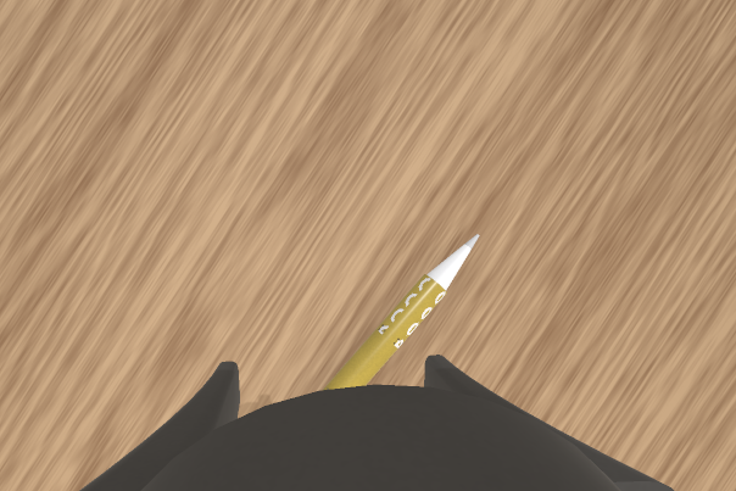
[request] how far do the fingers have to go forward to get to the marker
[1] 3 inches
[2] 7 inches
[3] 5 inches
[4] 2 inches
[reply] [1]
[request] Is the marker located at the right of the gripper, in this picture?
[1] Yes
[2] No
[reply] [1]
[request] If the hand keeps moving straight where it points, how far until the fingertips are level with the surface at <286, 300>, in inches? Round it.
[reply] 4 inches.
